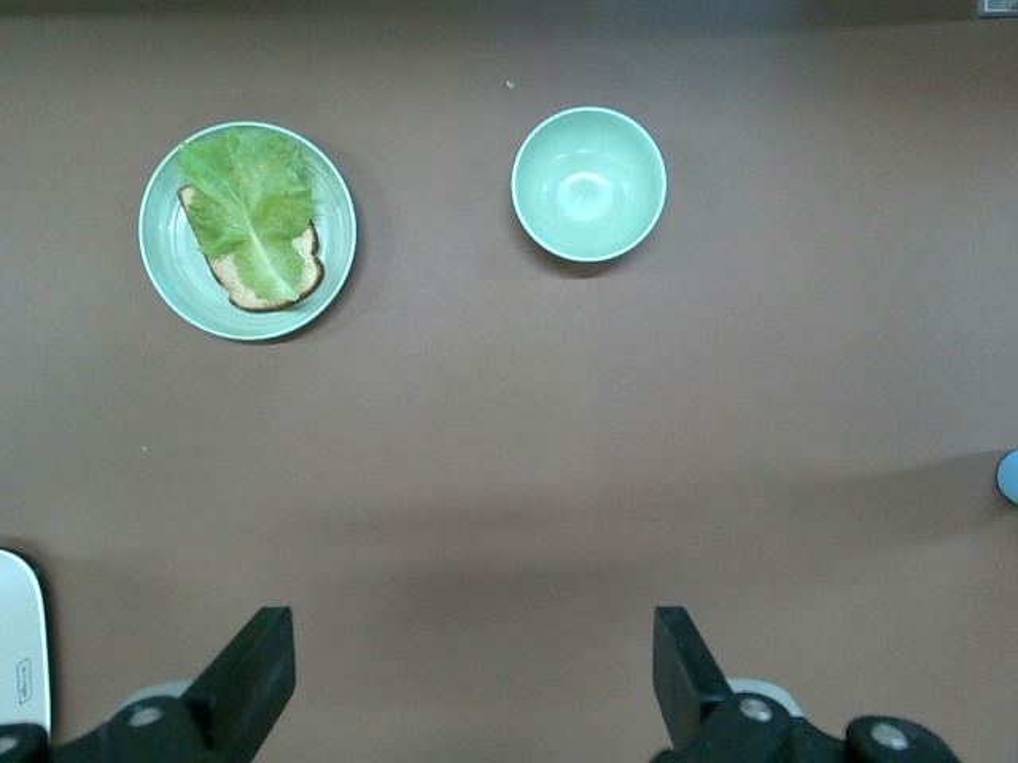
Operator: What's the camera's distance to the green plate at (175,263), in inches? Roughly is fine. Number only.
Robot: 23
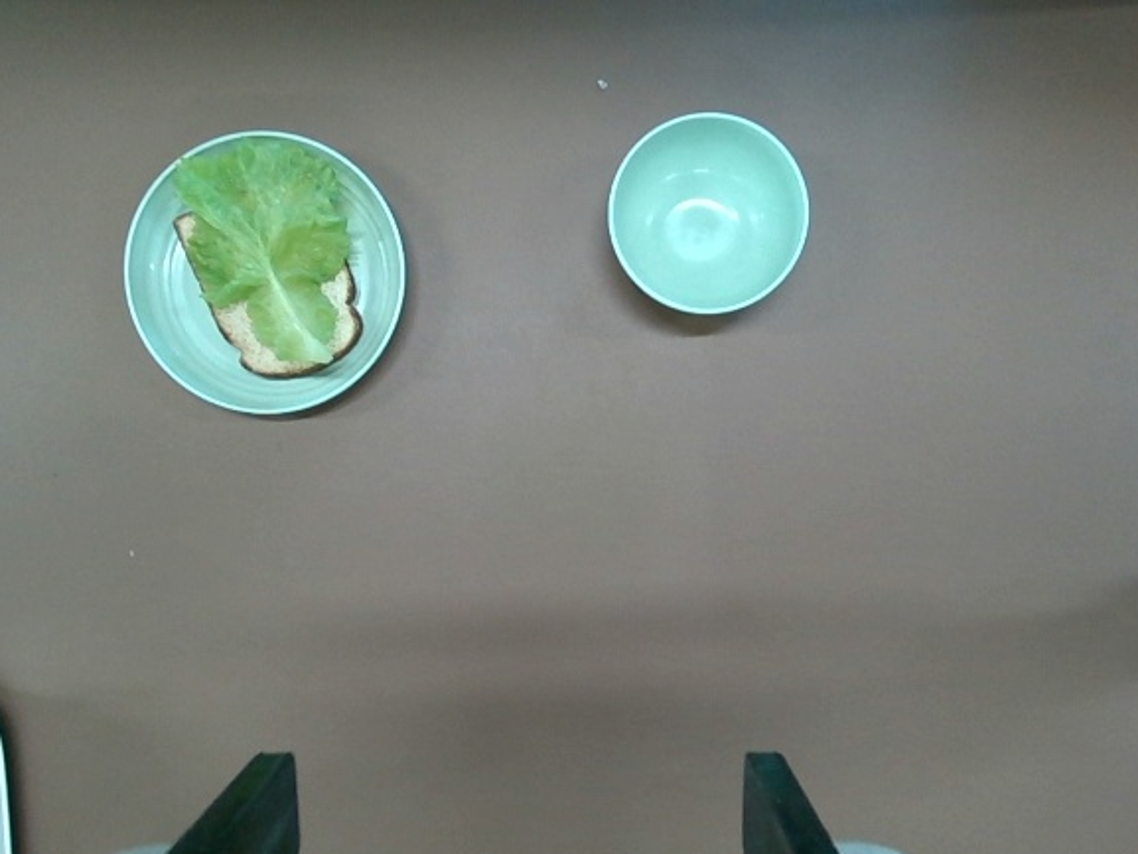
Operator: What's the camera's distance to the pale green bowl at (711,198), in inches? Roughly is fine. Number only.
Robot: 22
